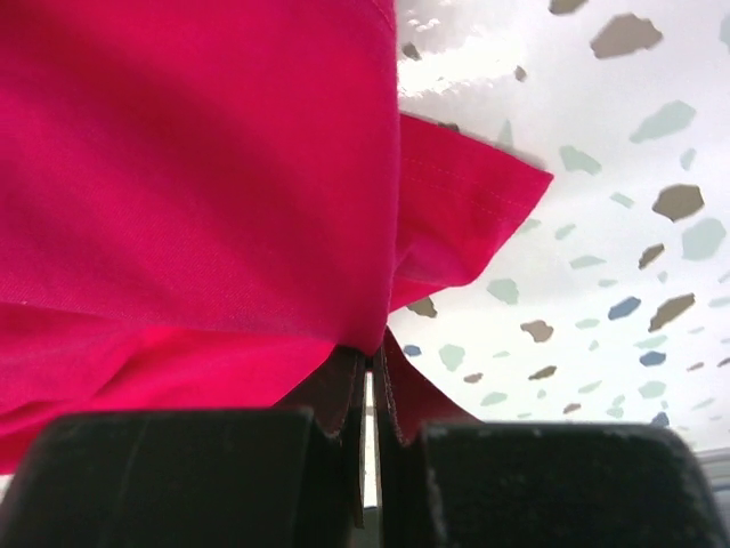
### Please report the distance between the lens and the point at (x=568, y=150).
I'd say 156mm.

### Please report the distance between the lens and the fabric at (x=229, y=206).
I'd say 141mm.

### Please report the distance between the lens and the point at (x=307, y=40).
I'd say 121mm.

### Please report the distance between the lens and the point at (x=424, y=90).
I'd say 138mm.

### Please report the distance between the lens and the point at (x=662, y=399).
I'd say 269mm.

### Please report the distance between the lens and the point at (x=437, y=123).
I'd say 146mm.

